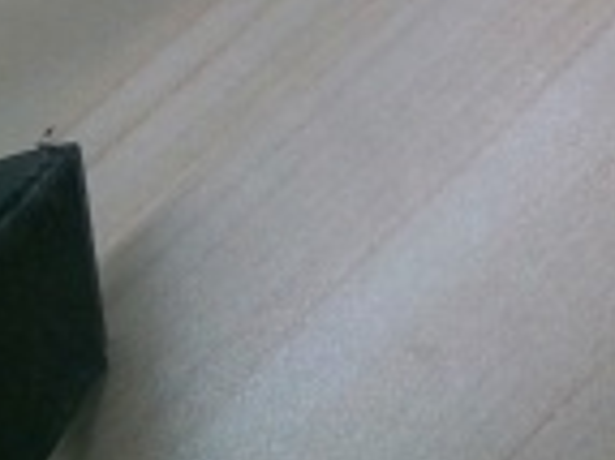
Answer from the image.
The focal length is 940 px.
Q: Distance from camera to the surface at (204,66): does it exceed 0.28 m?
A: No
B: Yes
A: A
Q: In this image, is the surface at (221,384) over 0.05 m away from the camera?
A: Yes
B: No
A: A
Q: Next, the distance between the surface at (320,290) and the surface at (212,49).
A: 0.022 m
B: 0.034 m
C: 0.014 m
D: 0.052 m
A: B
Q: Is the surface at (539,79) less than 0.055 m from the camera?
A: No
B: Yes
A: A
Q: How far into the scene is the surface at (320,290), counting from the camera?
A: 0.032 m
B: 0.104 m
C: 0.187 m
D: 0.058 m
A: B
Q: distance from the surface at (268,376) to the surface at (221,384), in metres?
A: 0.005 m
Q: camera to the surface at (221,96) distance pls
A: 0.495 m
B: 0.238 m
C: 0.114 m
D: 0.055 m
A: C
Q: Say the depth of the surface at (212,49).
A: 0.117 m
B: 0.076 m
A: A
